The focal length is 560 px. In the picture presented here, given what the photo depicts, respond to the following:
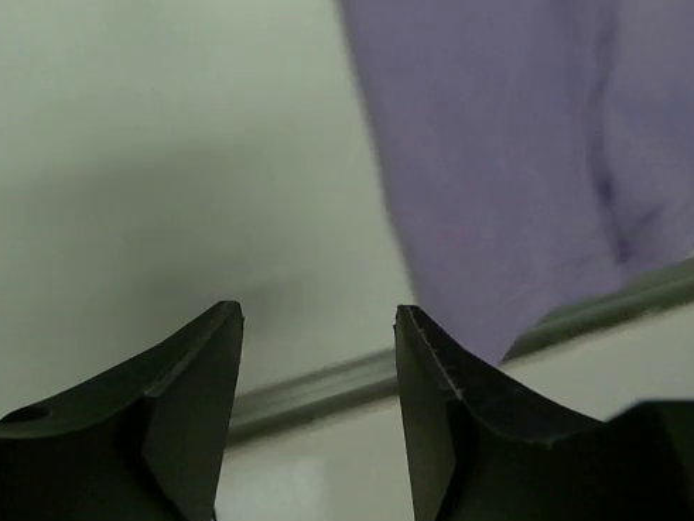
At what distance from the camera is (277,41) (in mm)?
196

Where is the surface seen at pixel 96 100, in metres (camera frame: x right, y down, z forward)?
(-0.085, -0.054, 0.185)

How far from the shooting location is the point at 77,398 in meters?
0.08

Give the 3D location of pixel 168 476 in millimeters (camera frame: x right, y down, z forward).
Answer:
(-29, 35, 88)

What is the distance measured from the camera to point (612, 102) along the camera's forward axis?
0.839 feet

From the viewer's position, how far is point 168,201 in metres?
0.21

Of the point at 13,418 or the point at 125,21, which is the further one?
the point at 125,21

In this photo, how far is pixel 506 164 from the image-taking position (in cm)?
25.1

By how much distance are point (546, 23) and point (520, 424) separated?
206mm

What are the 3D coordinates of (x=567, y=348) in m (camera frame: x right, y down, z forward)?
(0.124, 0.049, 0.315)

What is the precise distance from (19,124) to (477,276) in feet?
0.67

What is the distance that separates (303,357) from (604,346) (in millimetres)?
181

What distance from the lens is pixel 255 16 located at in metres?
0.19

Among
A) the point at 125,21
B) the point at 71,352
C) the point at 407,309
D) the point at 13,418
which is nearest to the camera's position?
the point at 13,418

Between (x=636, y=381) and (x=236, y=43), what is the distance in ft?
1.02

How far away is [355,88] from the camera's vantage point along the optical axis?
213mm

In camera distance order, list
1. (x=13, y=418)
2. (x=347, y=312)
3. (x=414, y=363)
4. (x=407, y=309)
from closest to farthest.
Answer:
1. (x=13, y=418)
2. (x=414, y=363)
3. (x=407, y=309)
4. (x=347, y=312)

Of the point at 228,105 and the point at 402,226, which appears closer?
the point at 228,105

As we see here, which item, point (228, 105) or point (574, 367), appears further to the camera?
point (574, 367)

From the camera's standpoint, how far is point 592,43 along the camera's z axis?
0.783 feet

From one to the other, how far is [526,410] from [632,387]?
32.0 cm

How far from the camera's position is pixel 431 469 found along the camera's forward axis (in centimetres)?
9.0

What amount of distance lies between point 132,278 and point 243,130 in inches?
2.87
